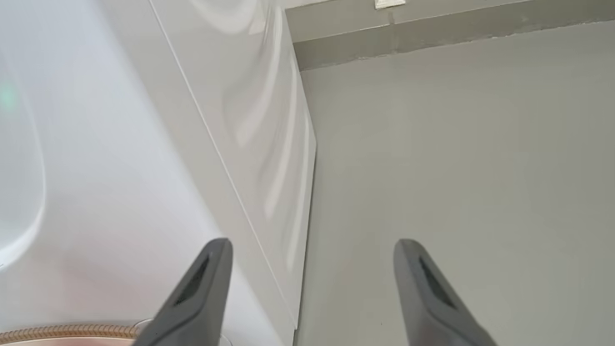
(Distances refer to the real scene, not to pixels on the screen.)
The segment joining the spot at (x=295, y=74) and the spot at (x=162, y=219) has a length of 39.0 centimetres.
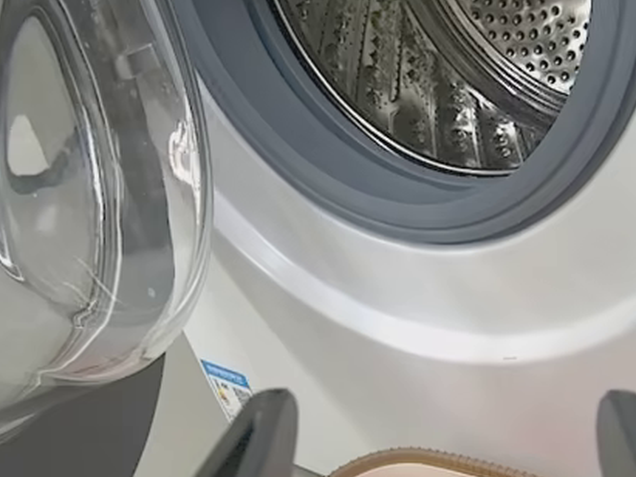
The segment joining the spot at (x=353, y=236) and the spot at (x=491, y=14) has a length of 29.9 centimetres.
